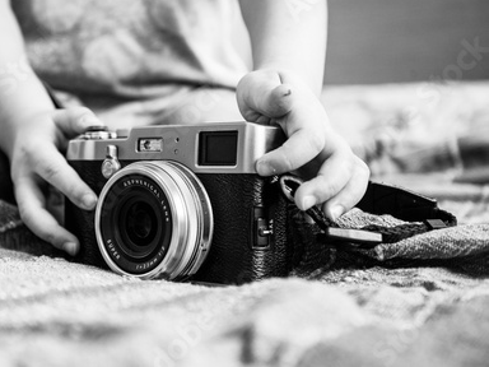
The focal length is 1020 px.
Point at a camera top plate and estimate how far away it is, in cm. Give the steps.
Position in the image: (184, 147)
Edges: (69, 147), (283, 142)
Size in pixels = √((283 - 69)² + (147 - 142)²) = 214 px
True size ≈ 11.5 cm
Depth = focal length × true size / size in pixels = 1020 × 11.5 / 214 = 54.8 cm
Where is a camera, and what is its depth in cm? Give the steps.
Position in the image: (182, 204)
Edges: (68, 201), (289, 222)
Size in pixels = √((289 - 68)² + (222 - 201)²) = 222 px
True size ≈ 11.8 cm
Depth = focal length × true size / size in pixels = 1020 × 11.8 / 222 = 54.2 cm
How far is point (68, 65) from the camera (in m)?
0.757
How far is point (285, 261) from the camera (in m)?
0.550
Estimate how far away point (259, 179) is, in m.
0.524
